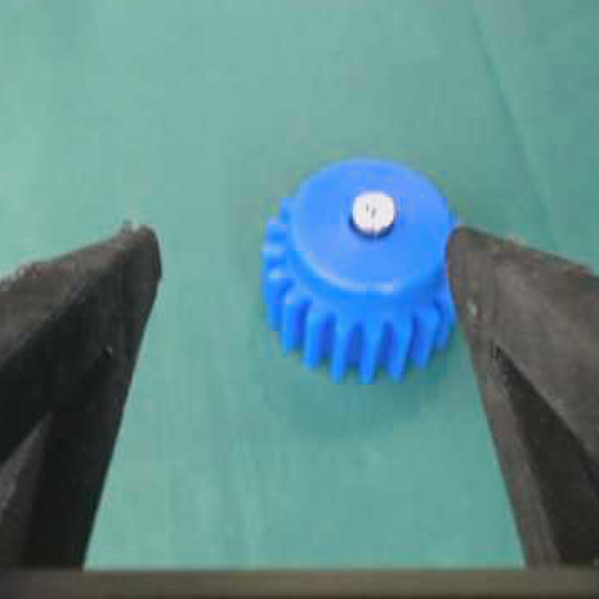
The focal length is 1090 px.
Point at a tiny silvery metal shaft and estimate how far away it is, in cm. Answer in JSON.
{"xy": [375, 213], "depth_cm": 32.2}
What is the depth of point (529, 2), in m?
0.45
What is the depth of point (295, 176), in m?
0.39
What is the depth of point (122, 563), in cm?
30.8
